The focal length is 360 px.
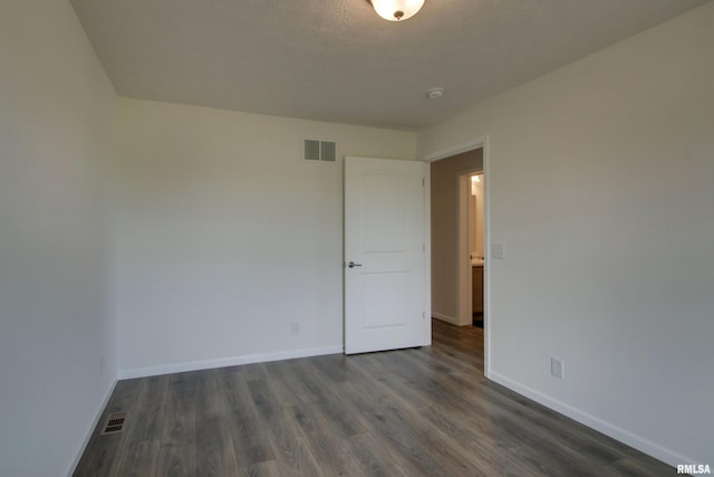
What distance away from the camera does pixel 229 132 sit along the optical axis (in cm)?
346

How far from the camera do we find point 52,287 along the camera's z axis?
1.65 m

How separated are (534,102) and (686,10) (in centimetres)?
95

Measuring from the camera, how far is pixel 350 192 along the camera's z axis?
3781mm

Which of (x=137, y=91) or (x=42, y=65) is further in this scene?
(x=137, y=91)

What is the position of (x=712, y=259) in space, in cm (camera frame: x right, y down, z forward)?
(179, 11, 182)

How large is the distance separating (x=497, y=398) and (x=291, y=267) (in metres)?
2.17

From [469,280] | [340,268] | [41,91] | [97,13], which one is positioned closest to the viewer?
[41,91]

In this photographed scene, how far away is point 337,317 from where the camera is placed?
390cm

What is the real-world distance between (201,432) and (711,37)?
3.59m

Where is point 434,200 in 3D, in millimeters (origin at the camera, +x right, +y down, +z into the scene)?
(1165, -570, 5445)

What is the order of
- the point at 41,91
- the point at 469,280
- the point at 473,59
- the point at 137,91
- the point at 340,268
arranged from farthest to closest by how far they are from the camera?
the point at 469,280 → the point at 340,268 → the point at 137,91 → the point at 473,59 → the point at 41,91

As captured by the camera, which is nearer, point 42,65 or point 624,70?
point 42,65

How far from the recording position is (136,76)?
8.91 feet

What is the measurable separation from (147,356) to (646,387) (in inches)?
146

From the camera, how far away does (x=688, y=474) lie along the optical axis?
187 centimetres

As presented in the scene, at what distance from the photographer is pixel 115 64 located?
8.27 feet

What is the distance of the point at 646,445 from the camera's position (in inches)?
81.1

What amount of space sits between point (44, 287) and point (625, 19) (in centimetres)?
316

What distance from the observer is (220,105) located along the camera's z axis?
131 inches

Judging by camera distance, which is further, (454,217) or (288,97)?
(454,217)

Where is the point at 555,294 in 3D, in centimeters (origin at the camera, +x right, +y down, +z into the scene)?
(142, 40, 260)

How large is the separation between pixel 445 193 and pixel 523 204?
244 centimetres
